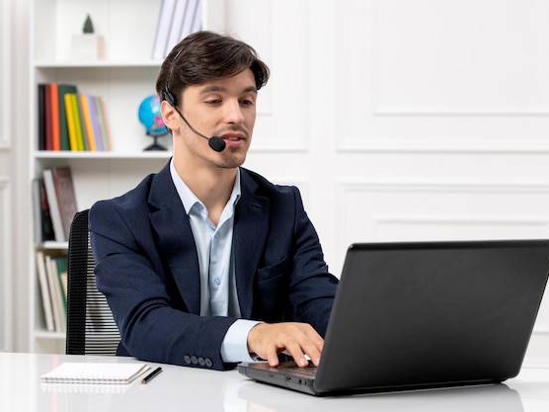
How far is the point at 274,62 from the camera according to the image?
3.69 metres

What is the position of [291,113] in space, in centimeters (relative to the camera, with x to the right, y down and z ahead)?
(7, -37, 370)

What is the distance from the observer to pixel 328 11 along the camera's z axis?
364 centimetres

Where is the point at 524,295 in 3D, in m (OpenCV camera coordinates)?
(0.36, 0.13, 1.30)

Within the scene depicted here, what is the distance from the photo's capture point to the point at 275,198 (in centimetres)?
195

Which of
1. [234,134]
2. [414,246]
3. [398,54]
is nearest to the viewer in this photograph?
[414,246]

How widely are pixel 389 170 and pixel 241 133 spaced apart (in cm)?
191

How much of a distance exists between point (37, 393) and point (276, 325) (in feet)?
1.26

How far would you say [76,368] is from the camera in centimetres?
142

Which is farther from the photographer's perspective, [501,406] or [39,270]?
[39,270]

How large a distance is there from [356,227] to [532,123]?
799 mm

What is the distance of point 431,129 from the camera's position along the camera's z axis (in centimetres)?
364

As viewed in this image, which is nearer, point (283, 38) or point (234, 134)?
point (234, 134)

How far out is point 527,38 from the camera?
3582mm

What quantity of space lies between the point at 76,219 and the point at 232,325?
0.54 metres

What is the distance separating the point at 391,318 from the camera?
121cm

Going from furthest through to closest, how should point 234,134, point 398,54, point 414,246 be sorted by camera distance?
point 398,54 > point 234,134 > point 414,246

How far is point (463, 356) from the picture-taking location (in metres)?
1.30

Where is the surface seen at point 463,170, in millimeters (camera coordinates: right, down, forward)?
(750, -141, 3634)

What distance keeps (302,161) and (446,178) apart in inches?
22.7

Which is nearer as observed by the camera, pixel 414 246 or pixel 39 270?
pixel 414 246

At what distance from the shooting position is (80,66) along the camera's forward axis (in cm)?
370

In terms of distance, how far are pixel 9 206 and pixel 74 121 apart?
0.46 m
